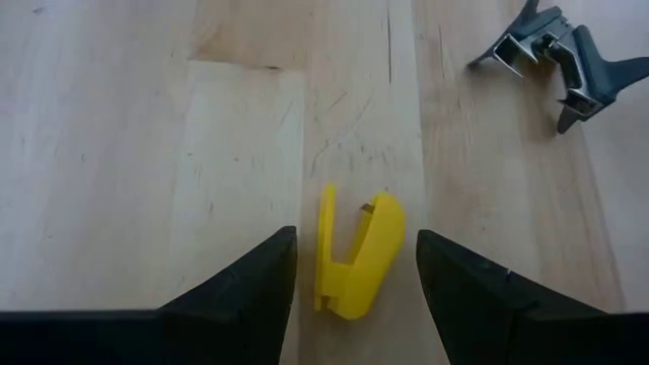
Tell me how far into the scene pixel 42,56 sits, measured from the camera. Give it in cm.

12.4cm.

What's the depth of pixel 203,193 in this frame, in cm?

11.9cm.

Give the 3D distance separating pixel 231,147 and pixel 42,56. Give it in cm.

8.1cm.

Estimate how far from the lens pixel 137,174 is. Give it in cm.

11.8cm.

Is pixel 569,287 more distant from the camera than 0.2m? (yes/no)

No.

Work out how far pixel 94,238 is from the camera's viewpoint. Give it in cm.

11.2cm.

